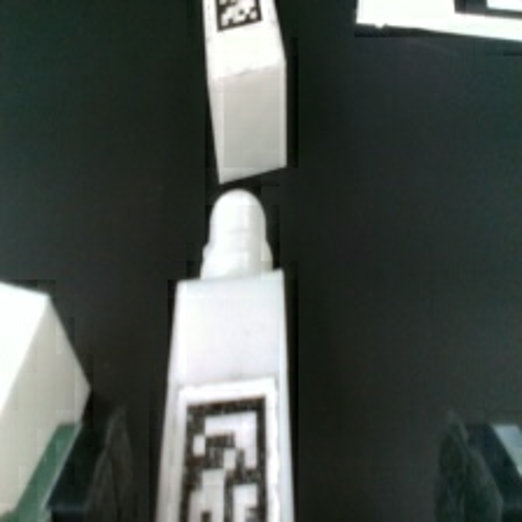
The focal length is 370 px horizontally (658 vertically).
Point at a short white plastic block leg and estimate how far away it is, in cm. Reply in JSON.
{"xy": [245, 54], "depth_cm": 14.4}
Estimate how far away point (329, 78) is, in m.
0.185
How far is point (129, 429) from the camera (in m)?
0.121
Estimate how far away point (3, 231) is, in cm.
15.9
